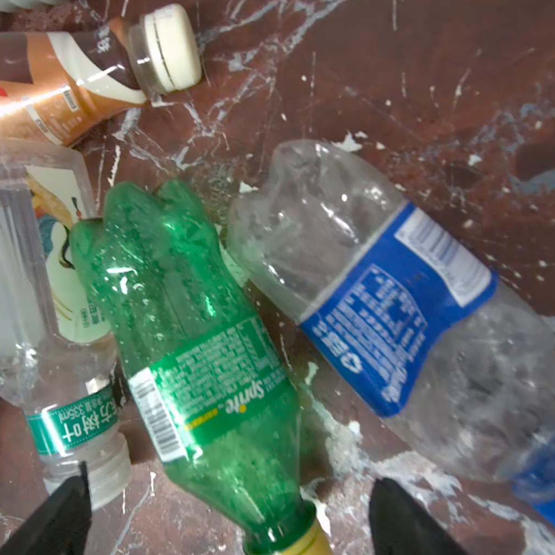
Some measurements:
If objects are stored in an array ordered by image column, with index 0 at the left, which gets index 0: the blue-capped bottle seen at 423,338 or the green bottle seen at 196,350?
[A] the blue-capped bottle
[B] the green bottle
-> B
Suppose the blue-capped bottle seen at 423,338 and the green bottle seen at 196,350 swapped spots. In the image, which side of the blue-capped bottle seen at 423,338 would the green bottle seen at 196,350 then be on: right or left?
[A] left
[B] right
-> B
